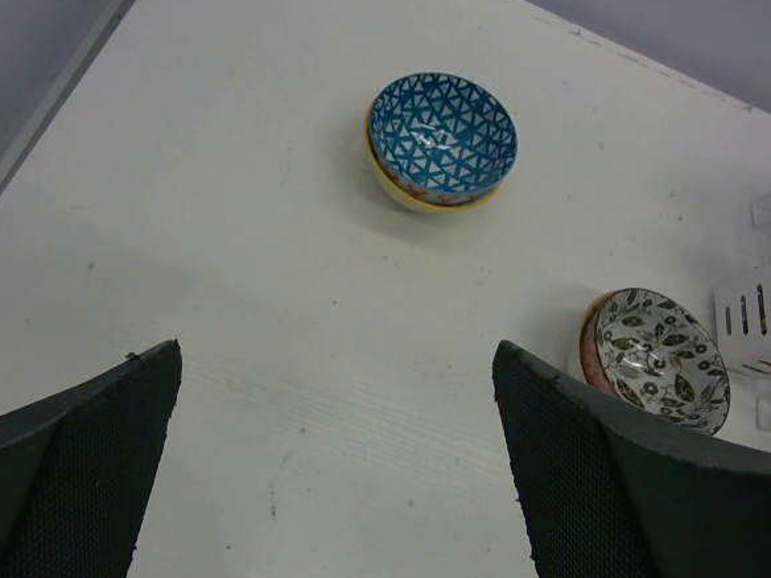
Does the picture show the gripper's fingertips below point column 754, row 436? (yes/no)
No.

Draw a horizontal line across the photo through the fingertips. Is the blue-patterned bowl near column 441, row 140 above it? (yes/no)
Yes.

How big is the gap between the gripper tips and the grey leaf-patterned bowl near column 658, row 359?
I estimate 37.5 centimeters.

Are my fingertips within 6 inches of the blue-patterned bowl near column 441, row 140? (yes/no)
No.

